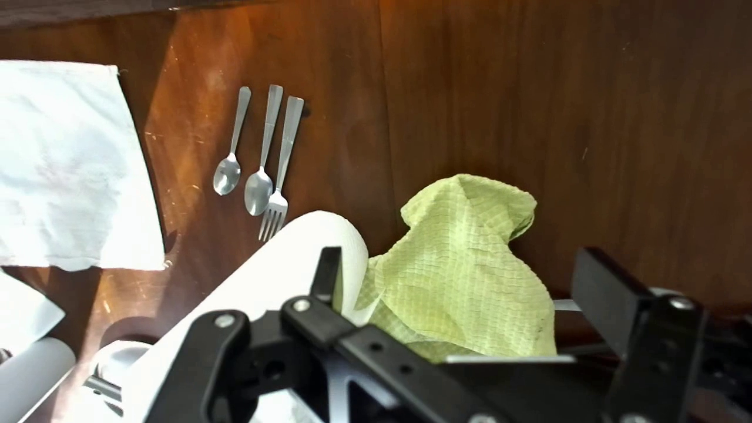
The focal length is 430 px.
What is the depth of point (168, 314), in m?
0.643
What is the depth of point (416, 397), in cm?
7.5
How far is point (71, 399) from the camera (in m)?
0.743
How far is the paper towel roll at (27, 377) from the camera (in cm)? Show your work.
Physical size: about 7.6 cm
Opposite edges: (9, 359), (46, 396)
Size in the image = sqrt((46 - 9)^2 + (396 - 359)^2) = 52 px
Depth = focal length * physical size / size in the image = 430 * 7.6 / 52 = 62.8 cm
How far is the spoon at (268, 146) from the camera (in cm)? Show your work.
Physical size: about 16.0 cm
Opposite edges: (252, 215), (283, 90)
Size in the image = sqrt((283 - 252)^2 + (215 - 90)^2) = 129 px
Depth = focal length * physical size / size in the image = 430 * 16.0 / 129 = 53.3 cm
